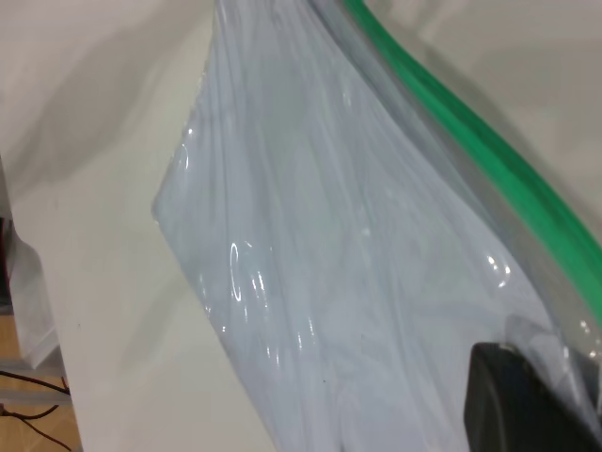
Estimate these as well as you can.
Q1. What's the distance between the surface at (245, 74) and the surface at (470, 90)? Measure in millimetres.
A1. about 158 mm

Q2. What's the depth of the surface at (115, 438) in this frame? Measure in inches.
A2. about 14.8 in

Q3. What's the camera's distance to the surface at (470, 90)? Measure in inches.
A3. about 11.0 in

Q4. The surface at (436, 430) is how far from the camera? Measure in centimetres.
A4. about 25.0 cm

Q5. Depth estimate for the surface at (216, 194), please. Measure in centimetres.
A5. about 36.8 cm

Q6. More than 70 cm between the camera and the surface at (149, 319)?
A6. no

